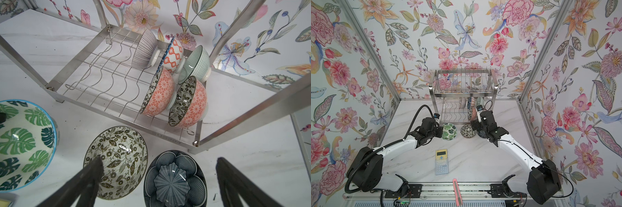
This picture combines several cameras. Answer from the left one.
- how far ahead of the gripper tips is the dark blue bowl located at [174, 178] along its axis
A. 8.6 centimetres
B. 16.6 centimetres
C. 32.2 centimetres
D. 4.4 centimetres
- A
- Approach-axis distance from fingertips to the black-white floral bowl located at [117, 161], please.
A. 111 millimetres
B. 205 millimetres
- A
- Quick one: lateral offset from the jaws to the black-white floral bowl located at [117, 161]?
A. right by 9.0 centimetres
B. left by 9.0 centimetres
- B
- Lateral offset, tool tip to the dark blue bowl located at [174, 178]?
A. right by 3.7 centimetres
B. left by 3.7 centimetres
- A
